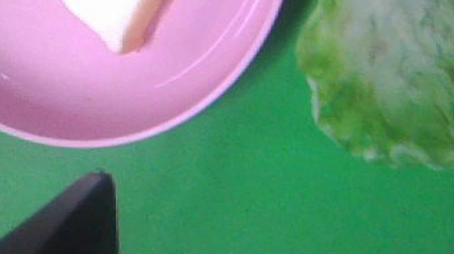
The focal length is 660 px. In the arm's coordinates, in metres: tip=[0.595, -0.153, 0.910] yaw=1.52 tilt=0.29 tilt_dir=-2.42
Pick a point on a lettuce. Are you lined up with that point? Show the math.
Lettuce: pixel (397, 32)
Going straight down, the gripper lands at: (341, 114)
Offset right in the image ~ 0.015 m
Offset up in the image ~ 0.020 m
Image right, in the arm's axes = (cos(yaw), sin(yaw)) = (cos(1.52), sin(1.52)) = (0.051, 0.999)
Image up, in the arm's axes = (-sin(yaw), cos(yaw)) = (-0.999, 0.051)
Move = offset right * image right + offset up * image up = 0.015 * (0.051, 0.999) + 0.020 * (-0.999, 0.051) = (-0.019, 0.016) m
Goal = tip + move = (0.595, -0.153) + (-0.019, 0.016) = (0.576, -0.137) m
Distance to move = sqrt((-0.019)**2 + 0.016**2) = 0.025 m
Lined up (within 0.02 m)? 0.025 >= 0.02, so no
